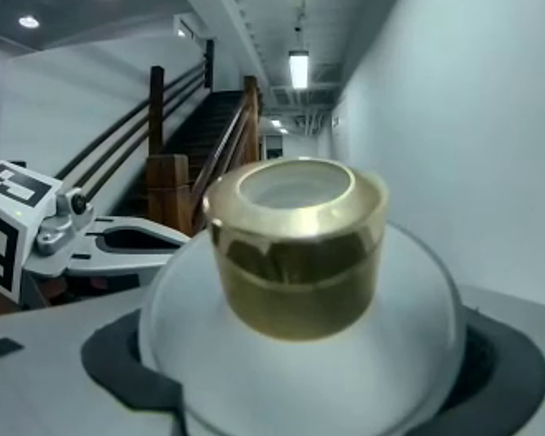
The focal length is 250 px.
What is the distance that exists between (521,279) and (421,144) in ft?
2.51

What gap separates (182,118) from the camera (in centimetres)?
393.3

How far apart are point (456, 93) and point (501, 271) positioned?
25.10 inches

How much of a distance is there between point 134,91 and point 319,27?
2.43 metres

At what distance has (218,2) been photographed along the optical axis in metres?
1.31

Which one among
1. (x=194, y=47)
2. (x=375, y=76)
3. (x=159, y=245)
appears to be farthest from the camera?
(x=194, y=47)

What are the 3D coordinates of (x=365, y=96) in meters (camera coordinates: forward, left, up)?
(1.908, -0.817, 1.046)

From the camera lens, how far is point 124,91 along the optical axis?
2591mm

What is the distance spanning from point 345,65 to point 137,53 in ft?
9.11

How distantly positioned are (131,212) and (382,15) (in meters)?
2.92

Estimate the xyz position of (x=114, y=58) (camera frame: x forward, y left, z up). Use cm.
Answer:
(234.1, 194.0, 176.0)

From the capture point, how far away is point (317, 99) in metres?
4.11

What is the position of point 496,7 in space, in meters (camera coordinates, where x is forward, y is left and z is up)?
(0.371, -0.629, 0.558)

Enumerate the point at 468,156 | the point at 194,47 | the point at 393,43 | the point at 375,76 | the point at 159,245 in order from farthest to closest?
1. the point at 194,47
2. the point at 375,76
3. the point at 393,43
4. the point at 468,156
5. the point at 159,245

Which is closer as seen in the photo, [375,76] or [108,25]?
[375,76]

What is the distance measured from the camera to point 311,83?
315.8 centimetres

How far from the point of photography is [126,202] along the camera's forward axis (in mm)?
2691

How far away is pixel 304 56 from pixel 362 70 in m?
0.56

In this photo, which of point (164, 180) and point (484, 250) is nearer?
point (484, 250)

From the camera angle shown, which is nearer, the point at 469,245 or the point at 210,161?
the point at 469,245

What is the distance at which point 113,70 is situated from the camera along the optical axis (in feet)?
7.70

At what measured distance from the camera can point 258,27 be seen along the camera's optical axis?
1.97m

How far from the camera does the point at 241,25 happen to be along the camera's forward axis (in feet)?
5.96
